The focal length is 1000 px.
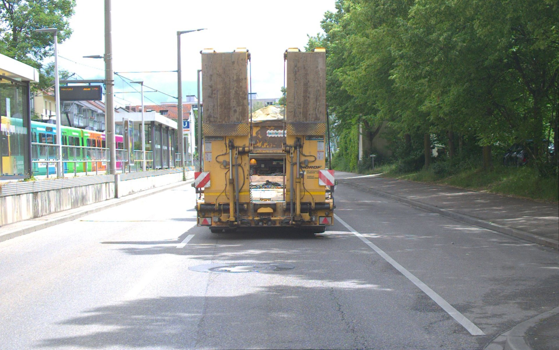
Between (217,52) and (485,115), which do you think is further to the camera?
(485,115)

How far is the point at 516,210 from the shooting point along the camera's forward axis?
25.2 meters

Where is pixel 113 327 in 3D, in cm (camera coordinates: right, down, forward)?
(-152, 142, 919)

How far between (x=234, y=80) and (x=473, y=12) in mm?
4512

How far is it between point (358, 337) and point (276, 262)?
6.13 metres

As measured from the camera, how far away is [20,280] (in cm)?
1259

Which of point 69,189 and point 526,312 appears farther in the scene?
point 69,189

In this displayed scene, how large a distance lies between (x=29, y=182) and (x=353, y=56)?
29235mm

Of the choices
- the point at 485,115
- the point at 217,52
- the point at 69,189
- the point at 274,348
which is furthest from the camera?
the point at 485,115

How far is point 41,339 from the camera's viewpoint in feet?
28.2

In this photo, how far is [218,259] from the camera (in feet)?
50.4

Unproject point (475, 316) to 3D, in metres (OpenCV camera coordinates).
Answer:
(1.94, 1.41, 9.76)

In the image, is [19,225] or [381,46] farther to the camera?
[381,46]

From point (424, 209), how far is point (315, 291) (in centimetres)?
1826

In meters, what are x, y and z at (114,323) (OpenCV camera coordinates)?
(-1.54, 1.42, 9.38)

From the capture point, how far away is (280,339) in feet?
28.2

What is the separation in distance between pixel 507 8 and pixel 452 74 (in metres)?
7.52

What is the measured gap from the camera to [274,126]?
29.0 meters

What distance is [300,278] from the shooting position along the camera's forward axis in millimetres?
12817

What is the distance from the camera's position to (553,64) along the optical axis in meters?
29.6

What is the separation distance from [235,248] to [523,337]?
9839mm

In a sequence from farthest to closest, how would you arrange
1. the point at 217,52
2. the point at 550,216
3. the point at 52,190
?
the point at 52,190
the point at 550,216
the point at 217,52

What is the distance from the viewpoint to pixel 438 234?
1980cm
